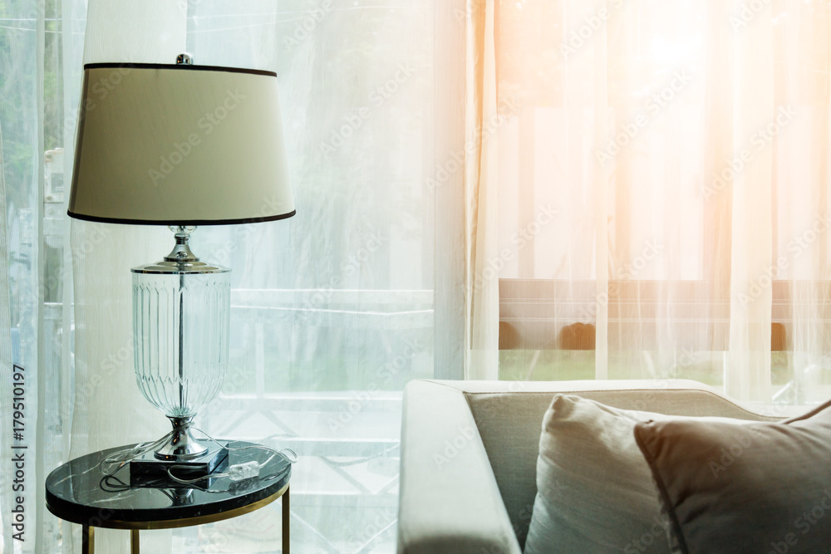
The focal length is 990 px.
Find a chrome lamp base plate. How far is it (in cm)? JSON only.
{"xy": [182, 467], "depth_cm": 180.2}
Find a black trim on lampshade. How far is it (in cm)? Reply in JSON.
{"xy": [183, 221], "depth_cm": 166.9}
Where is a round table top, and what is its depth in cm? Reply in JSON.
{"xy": [159, 494], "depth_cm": 172.1}
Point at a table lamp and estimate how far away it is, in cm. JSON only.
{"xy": [179, 187], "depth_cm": 166.1}
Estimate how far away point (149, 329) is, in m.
1.820
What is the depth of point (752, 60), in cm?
229.1
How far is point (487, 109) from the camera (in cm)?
226.8
